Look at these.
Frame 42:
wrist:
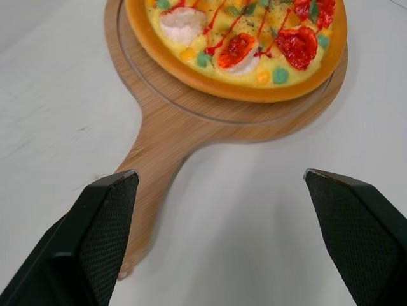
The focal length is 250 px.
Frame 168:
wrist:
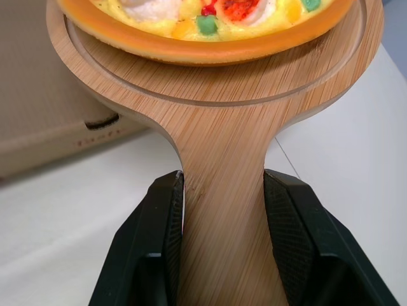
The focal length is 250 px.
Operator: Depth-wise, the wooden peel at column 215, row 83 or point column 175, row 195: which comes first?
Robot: point column 175, row 195
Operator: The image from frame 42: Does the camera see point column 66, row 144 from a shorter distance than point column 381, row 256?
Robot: No.
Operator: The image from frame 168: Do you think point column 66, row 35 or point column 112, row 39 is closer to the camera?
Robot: point column 112, row 39
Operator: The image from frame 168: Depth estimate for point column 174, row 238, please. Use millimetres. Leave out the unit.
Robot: 70
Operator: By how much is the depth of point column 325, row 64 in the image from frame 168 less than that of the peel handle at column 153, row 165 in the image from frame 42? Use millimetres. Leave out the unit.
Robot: 23
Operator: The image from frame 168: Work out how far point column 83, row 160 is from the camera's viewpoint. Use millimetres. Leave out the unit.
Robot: 177
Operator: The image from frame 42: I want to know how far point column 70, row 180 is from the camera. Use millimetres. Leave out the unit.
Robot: 144
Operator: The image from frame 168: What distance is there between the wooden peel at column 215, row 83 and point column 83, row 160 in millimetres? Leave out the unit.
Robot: 117
